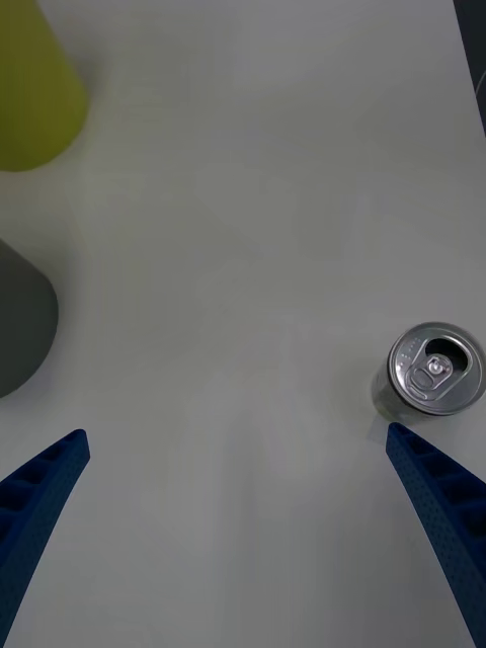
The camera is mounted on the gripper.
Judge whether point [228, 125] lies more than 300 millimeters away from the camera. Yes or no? yes
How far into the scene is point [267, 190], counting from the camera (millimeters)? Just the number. 397
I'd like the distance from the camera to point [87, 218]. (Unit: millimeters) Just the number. 437
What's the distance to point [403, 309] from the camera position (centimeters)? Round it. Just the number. 33
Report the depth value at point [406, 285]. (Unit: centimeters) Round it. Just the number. 34
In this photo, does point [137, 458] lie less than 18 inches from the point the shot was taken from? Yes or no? yes
